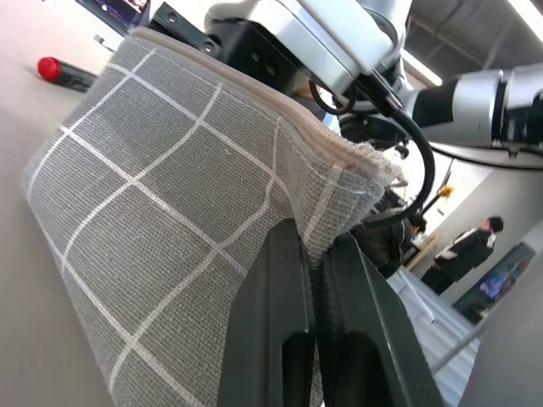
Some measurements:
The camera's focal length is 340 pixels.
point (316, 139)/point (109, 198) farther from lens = point (109, 198)
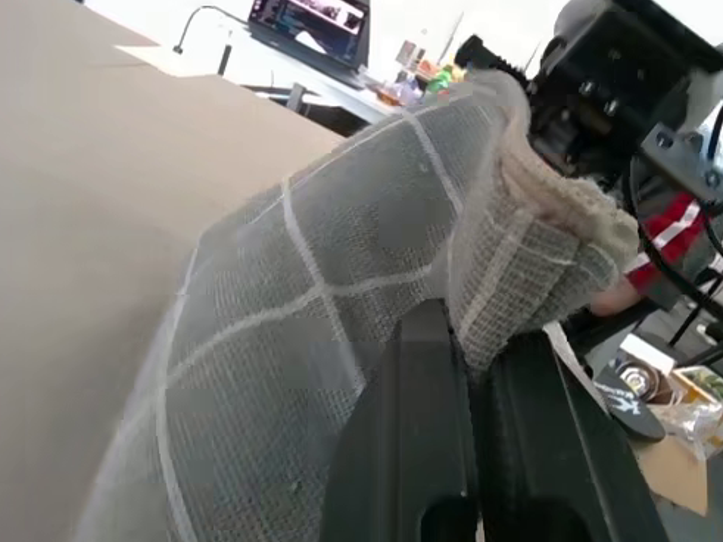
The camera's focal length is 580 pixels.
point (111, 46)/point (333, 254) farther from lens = point (111, 46)
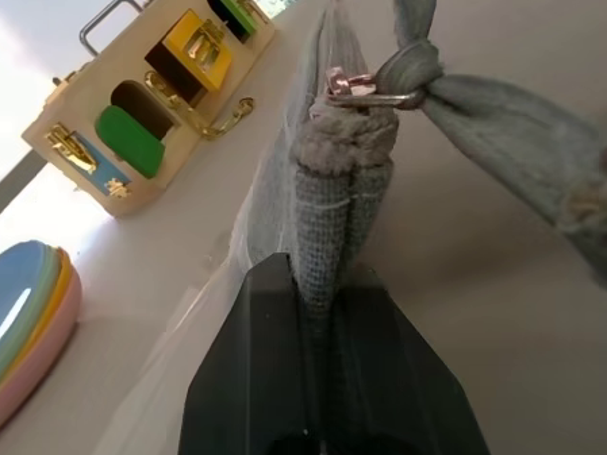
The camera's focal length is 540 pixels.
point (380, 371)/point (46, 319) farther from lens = point (46, 319)
